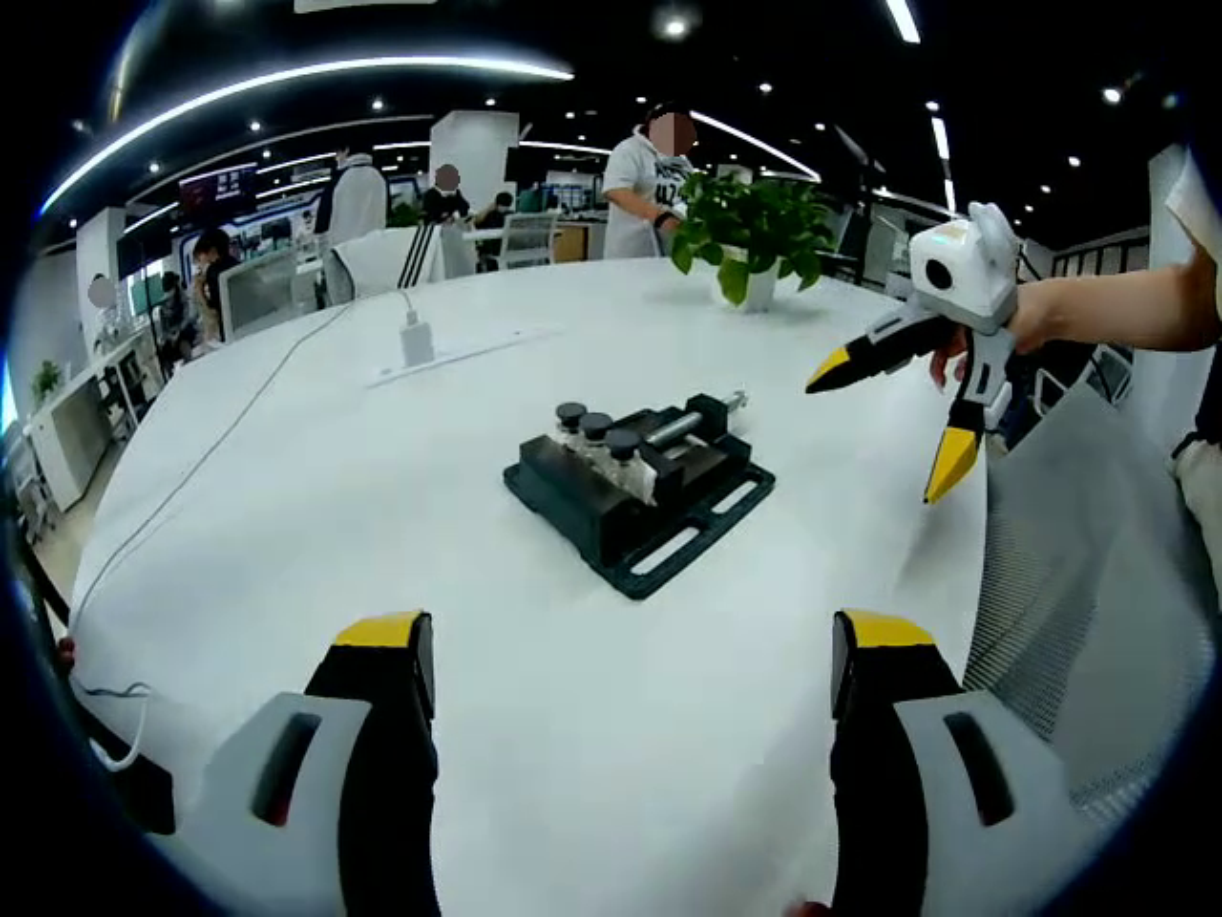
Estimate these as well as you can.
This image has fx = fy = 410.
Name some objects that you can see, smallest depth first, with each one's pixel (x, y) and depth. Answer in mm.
1. white power adapter: [417, 342], 429 mm
2. green potted plant: [760, 234], 650 mm
3. green potted plant: [403, 213], 2310 mm
4. gray mesh chair: [527, 239], 2823 mm

